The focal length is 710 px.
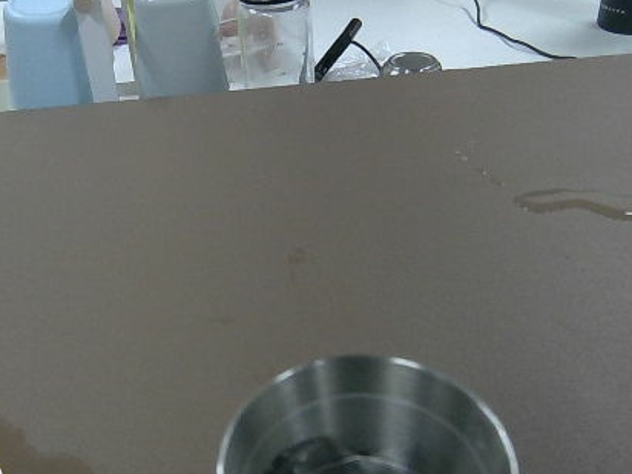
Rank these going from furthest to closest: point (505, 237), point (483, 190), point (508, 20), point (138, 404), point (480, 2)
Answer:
point (480, 2) → point (508, 20) → point (483, 190) → point (505, 237) → point (138, 404)

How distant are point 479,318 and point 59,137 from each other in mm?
307

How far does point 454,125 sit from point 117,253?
0.756 ft

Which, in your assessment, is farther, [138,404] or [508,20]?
[508,20]

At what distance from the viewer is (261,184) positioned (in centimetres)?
41.1

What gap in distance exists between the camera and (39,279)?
0.345 m

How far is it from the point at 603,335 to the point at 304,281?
0.428ft

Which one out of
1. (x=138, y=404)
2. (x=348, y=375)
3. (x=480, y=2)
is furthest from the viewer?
(x=480, y=2)

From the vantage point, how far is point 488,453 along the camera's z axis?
14.8 cm

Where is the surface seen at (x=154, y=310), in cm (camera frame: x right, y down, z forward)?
(-7.4, 3.4, 32.3)

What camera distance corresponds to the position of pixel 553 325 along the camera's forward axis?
308 millimetres

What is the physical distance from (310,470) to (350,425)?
0.045 ft

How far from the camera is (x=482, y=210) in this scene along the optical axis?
38.1 cm

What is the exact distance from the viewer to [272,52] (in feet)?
1.835

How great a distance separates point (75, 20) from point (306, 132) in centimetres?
20.8

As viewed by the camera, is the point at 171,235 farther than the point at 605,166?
No

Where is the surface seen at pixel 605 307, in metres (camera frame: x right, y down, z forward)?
(0.125, 0.031, 0.317)

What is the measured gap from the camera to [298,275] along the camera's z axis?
341 millimetres

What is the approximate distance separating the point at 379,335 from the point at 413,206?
104mm

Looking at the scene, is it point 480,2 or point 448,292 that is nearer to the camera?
point 448,292

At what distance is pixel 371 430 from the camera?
0.166m

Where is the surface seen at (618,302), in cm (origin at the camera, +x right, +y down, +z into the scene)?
(13.2, 2.9, 31.9)

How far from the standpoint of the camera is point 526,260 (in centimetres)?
34.6
